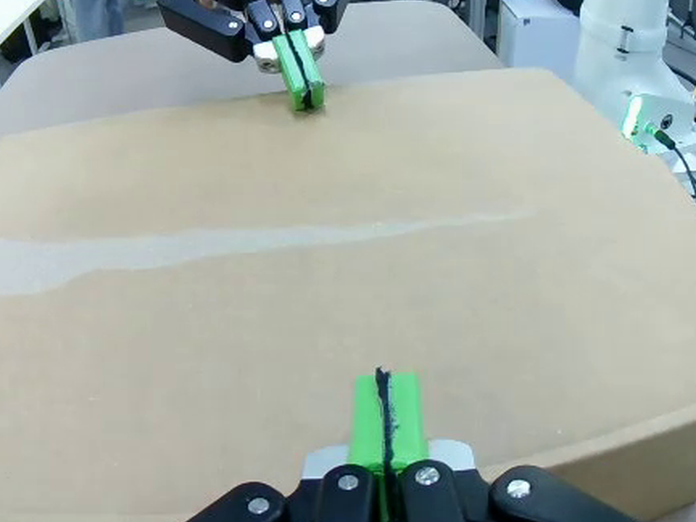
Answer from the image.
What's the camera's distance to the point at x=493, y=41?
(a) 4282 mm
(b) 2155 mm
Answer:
(b) 2155 mm
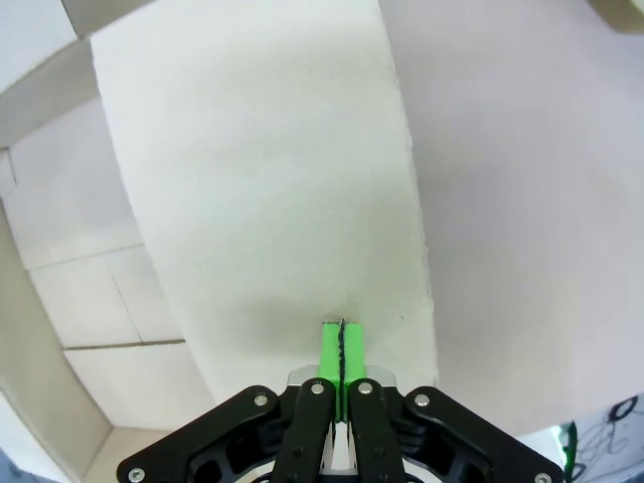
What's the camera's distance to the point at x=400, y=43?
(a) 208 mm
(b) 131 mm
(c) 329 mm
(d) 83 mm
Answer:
(a) 208 mm
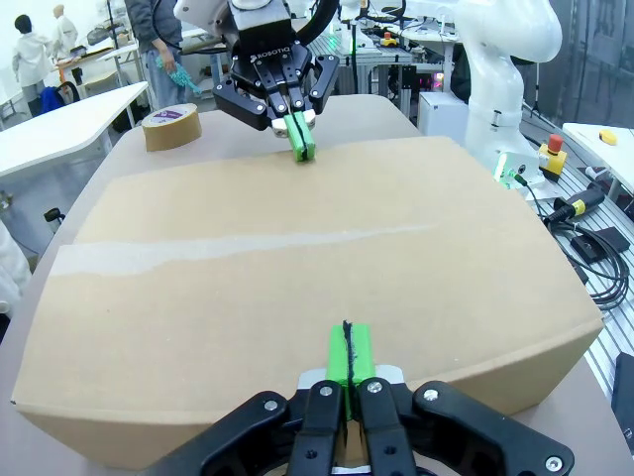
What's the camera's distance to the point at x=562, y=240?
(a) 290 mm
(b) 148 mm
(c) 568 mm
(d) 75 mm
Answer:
(c) 568 mm
